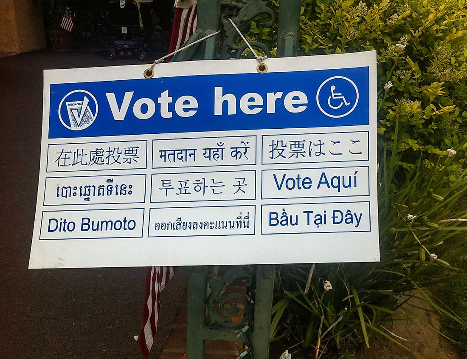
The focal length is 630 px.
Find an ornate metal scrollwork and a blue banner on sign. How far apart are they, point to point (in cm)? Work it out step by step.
Ornate metal scrollwork: pixel (229, 298), depth ≈ 118.8 cm
Blue banner on sign: pixel (212, 104), depth ≈ 107.3 cm
Gap across the image ≈ 35.3 cm
Depth gap = 118.8 − 107.3 = 11.5 cm
Straight-line distance = √(gap across the image² + depth gap²) = √(35.3² + 11.5²) = 37.1 cm
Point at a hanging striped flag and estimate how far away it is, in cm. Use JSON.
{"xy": [166, 272], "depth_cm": 141.9}
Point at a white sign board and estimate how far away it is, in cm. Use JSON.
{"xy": [209, 163], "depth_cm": 107.1}
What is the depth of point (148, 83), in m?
1.083
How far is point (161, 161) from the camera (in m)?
1.078
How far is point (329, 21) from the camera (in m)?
1.750
